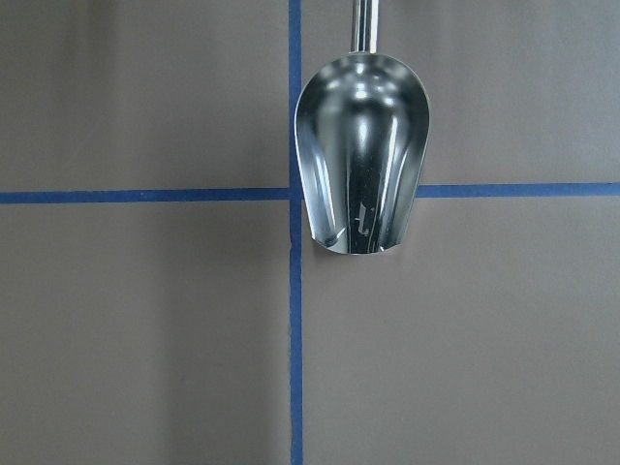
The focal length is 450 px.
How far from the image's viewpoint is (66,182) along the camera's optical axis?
373mm

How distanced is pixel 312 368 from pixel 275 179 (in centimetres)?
15.6

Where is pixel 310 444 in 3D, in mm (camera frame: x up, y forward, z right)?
(-172, 360, -1)

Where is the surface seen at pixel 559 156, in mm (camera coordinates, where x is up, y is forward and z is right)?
(59, 352, 195)

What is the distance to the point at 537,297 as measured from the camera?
0.352 meters

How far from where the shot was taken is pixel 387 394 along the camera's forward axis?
0.358 metres

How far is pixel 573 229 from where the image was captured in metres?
0.351

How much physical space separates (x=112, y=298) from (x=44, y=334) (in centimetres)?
6.6

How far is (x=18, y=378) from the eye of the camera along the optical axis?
373 millimetres

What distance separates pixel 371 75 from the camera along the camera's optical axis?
0.318 metres

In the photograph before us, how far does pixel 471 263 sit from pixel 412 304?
0.057m

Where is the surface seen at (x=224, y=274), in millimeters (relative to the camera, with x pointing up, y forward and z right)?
(-36, 365, -71)

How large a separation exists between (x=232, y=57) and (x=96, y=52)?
114mm

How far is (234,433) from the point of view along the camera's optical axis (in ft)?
1.193

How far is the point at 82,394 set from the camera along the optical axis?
370 millimetres

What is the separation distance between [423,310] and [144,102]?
0.930 feet

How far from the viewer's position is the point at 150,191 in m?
0.369

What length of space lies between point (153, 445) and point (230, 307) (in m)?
0.130
